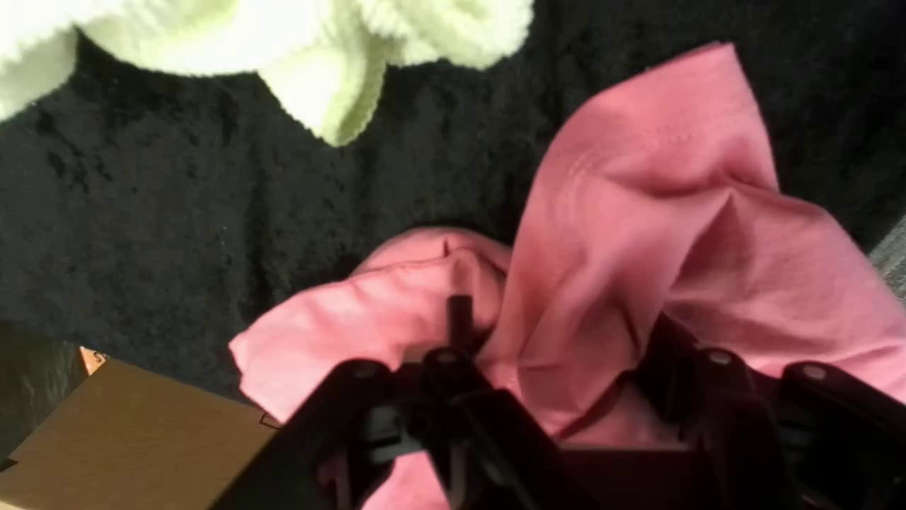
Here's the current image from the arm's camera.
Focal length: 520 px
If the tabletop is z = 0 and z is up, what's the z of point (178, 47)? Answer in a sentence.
Its height is 0.051m.
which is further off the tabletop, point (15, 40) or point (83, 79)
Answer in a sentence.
Point (15, 40) is higher.
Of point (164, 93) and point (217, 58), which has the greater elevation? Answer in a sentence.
It's point (217, 58).
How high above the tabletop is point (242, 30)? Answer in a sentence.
Its height is 0.047m.
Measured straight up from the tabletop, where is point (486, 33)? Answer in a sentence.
It's 0.043m up.
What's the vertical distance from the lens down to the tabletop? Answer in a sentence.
It's 0.145m up.
